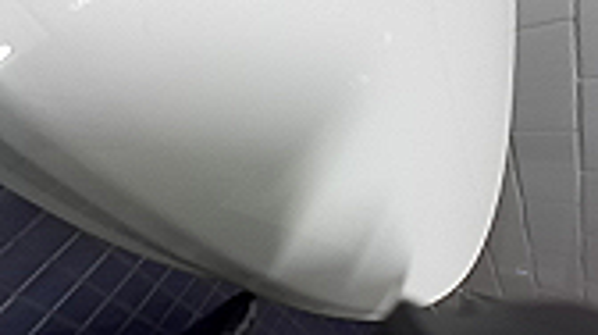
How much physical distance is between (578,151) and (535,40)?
0.182m

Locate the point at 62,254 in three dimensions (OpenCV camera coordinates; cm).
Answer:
(-33.8, 11.4, 46.1)

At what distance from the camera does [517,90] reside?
437 mm

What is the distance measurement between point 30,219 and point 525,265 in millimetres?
928

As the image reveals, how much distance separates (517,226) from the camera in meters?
0.630

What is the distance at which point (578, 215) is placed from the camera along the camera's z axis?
52.8cm

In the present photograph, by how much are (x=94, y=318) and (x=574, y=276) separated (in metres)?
0.892

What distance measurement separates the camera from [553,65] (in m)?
0.390

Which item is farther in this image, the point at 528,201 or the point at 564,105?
the point at 528,201

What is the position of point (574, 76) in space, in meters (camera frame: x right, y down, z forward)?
(0.341, -0.121, 0.386)

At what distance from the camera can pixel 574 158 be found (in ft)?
1.509

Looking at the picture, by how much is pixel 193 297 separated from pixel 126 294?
0.128 m

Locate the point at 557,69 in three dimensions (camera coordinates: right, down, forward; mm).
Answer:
(323, -132, 391)

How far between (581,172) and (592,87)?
14.9 centimetres

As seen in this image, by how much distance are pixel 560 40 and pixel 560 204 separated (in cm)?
29.7

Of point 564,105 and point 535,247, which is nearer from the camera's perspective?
point 564,105

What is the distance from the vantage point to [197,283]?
2.017 ft

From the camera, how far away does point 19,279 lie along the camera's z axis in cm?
42.7

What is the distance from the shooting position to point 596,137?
1.387 ft

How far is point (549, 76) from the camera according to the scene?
401 mm

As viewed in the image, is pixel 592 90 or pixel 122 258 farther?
pixel 122 258
